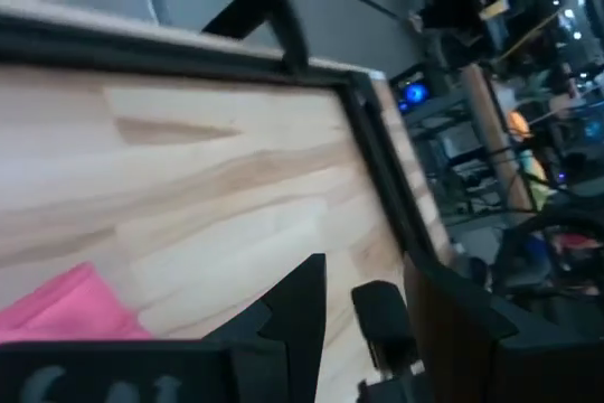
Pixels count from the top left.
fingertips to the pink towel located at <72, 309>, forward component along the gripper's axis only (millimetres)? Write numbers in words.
Fifty-three millimetres.
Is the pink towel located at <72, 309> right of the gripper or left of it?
Left.
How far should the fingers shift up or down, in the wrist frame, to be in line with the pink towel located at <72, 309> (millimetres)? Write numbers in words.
Down fifty-four millimetres.
